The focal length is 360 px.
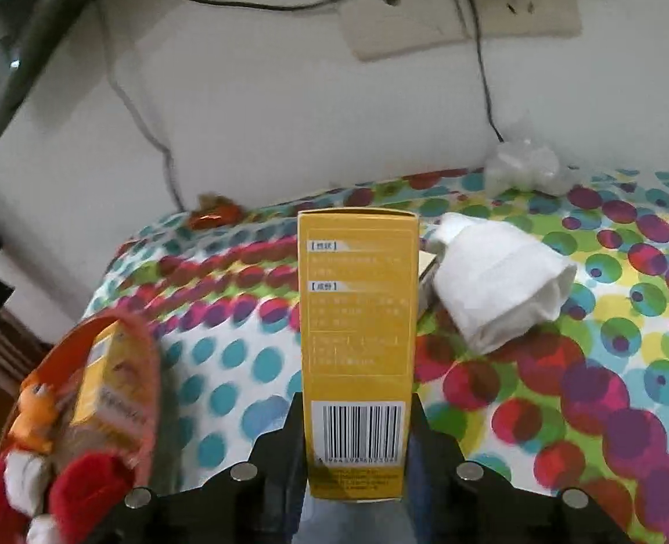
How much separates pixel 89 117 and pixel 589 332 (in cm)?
55.6

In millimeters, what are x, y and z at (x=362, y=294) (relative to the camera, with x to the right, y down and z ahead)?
(7, 5, 84)

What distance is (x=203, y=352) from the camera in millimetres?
254

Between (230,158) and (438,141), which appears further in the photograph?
(230,158)

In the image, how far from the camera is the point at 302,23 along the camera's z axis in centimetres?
23.4

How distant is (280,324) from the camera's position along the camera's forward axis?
24.0 cm

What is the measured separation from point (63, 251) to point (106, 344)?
66.6 cm

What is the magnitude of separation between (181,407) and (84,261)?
2.120 ft

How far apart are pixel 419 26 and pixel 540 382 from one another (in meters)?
0.241

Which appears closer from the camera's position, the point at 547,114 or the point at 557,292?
the point at 557,292

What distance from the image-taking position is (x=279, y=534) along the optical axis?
2.32 inches

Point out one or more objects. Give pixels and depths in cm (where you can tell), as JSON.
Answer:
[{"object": "upright yellow medicine box", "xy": [357, 336], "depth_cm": 8.5}, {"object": "small box", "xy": [427, 266]}, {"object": "folded white cloth", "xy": [502, 279], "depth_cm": 14.8}]

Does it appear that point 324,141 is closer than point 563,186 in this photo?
No

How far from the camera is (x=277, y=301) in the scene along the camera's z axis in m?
0.259

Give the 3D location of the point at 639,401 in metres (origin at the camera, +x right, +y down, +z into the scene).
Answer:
(0.138, 0.054, 0.110)

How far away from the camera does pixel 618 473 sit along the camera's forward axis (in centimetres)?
9.4

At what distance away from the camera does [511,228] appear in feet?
0.545

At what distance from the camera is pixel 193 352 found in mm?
259
